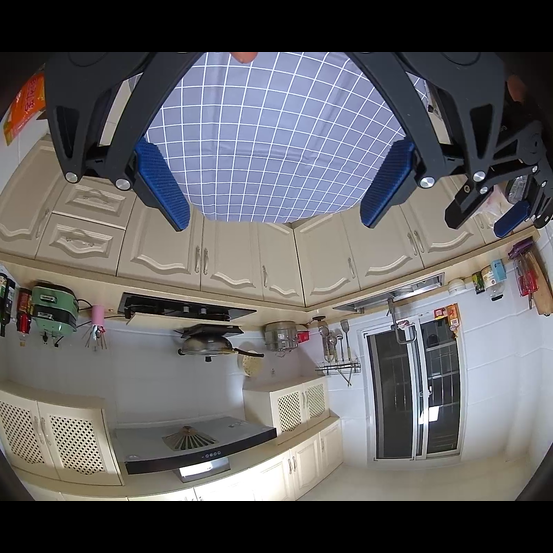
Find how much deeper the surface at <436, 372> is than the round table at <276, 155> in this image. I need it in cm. 94.0
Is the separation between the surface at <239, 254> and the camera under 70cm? No
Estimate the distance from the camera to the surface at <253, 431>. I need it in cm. 107.0
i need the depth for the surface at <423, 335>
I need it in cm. 146.6
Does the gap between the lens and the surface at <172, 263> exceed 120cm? No
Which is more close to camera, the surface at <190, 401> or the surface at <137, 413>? surface at <137, 413>
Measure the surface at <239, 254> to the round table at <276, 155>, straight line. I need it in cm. 87.7
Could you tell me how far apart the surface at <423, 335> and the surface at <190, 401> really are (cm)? 190.8
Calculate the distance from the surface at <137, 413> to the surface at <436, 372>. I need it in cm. 226.3
